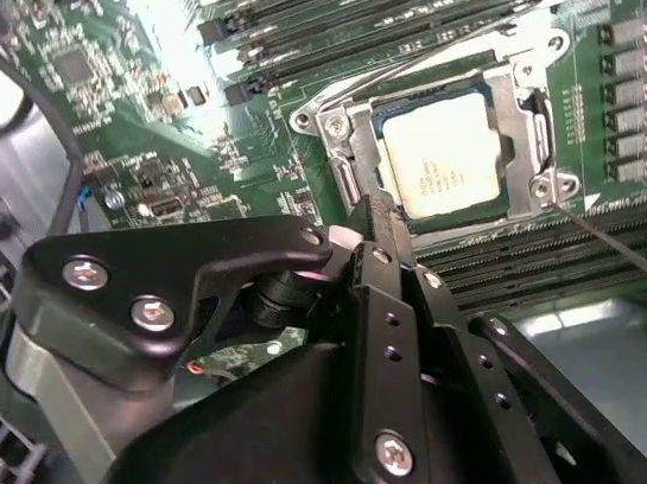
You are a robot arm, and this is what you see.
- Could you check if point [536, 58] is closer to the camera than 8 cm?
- nope
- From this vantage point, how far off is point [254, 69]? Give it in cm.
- approximately 16.5 cm
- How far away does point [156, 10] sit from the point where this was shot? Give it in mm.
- approximately 167 mm
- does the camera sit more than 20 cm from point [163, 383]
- nope
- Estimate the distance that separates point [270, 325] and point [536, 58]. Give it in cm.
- approximately 13.3 cm
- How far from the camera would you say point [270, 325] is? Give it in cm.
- approximately 10.8 cm
